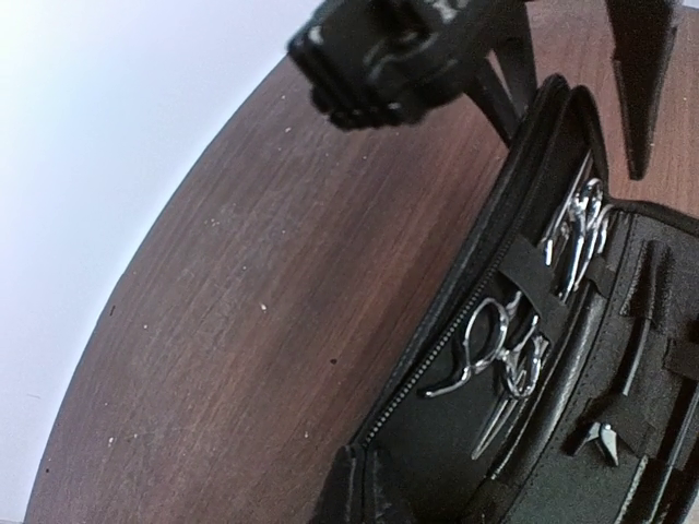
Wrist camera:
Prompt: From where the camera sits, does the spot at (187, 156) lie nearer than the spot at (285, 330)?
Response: Nope.

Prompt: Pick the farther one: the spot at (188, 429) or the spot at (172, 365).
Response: The spot at (172, 365).

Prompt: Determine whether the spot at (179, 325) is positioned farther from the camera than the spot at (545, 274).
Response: Yep.

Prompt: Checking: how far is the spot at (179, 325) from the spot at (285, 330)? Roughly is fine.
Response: ~139 mm.

